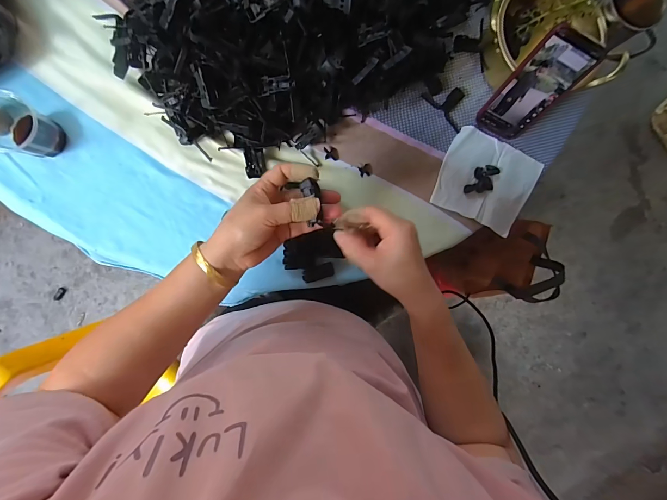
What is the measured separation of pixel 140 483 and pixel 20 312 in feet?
4.956

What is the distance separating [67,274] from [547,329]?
1961 millimetres

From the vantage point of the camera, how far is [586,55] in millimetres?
424

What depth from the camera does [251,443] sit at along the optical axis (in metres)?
0.185

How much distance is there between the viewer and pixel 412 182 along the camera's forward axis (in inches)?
20.93

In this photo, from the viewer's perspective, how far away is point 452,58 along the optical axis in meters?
0.537

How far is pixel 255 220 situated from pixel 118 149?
307 millimetres

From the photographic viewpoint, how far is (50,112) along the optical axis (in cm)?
44.8

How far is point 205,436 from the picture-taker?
191 millimetres

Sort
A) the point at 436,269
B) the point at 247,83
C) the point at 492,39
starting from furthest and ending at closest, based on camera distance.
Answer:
1. the point at 436,269
2. the point at 492,39
3. the point at 247,83

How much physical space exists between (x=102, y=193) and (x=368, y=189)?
382 mm

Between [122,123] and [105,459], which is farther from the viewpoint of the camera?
[122,123]

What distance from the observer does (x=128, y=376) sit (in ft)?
0.948

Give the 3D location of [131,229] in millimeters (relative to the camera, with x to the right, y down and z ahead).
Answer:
(-288, -29, 471)

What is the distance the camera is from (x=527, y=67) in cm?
45.6

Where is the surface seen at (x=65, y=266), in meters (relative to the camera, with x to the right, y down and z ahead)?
(-0.996, 0.060, 1.226)

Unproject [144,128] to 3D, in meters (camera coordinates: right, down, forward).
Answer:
(-0.265, -0.171, 0.464)

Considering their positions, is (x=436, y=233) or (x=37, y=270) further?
(x=37, y=270)

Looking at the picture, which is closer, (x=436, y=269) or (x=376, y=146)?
(x=376, y=146)

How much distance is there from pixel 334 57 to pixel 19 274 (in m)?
1.471

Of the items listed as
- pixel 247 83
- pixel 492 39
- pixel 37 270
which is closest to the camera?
pixel 247 83

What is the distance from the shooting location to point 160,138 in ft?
1.536

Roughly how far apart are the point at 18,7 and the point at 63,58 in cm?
8.8
